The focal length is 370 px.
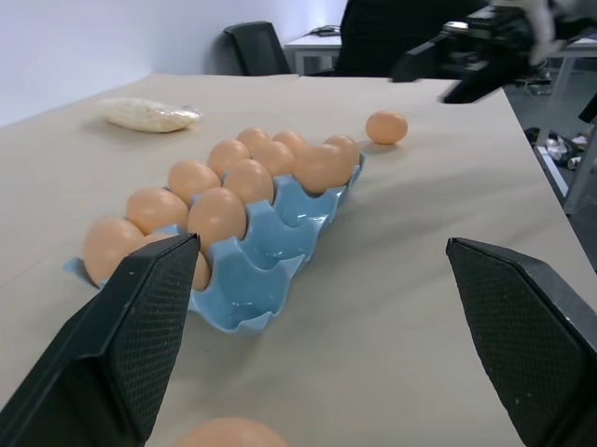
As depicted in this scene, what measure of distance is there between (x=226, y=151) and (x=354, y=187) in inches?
5.12

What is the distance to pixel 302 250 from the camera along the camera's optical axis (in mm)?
244

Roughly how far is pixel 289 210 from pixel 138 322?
217 millimetres

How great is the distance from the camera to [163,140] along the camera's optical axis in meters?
0.515

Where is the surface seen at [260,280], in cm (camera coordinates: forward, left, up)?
(21.8, 2.2, -3.4)

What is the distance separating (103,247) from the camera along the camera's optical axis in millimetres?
223

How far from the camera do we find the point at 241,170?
0.279 m

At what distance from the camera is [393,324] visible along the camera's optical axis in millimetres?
210

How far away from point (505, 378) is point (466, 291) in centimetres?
2.3

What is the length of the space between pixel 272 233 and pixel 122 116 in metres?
0.426

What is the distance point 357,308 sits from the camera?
0.729 ft

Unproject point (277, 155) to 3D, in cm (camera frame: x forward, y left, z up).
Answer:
(31.7, 1.7, 6.0)

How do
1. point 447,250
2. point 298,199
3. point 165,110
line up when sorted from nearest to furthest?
point 447,250, point 298,199, point 165,110

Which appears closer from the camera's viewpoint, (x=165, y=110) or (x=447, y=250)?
(x=447, y=250)

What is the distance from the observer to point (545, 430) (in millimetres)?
64

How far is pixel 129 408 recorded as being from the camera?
0.063m

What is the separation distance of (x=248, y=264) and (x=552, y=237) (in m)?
0.232

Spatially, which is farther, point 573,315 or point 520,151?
point 520,151

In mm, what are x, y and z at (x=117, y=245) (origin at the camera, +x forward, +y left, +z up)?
(225, 111, -13)

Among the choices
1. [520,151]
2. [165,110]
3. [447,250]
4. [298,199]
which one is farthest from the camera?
[165,110]

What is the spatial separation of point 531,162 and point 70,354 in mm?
452

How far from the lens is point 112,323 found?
0.198ft

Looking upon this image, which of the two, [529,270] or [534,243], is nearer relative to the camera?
[529,270]
